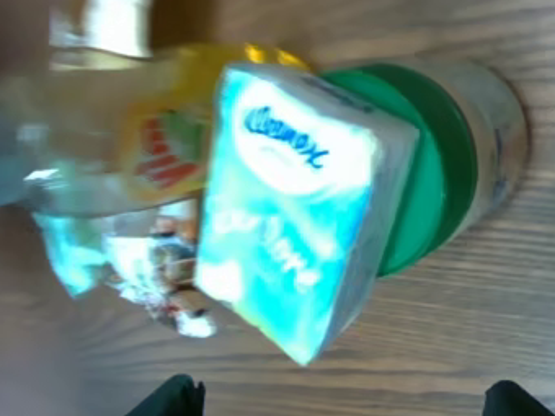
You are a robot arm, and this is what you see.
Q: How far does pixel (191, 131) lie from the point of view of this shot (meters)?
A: 0.205m.
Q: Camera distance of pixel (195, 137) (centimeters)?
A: It's roughly 20.8cm from the lens.
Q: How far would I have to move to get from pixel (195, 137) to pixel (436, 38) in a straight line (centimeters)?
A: About 10.7cm apart.
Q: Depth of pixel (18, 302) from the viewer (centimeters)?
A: About 57.4cm from the camera.
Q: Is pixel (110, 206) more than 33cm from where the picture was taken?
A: no
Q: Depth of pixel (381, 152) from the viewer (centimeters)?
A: I'd estimate 12.7cm.
